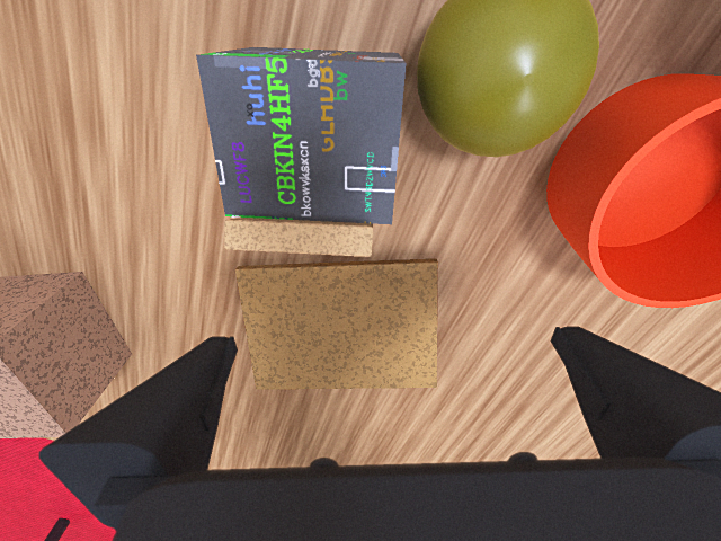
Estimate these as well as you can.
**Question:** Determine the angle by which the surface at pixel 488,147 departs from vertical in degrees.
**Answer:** Roughly 38 deg

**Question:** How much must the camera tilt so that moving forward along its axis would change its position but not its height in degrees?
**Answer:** Roughly 57 deg

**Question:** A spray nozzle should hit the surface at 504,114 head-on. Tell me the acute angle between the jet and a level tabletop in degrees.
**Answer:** Roughly 67 deg

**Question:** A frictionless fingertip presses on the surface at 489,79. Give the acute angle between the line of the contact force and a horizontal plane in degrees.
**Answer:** Roughly 67 deg

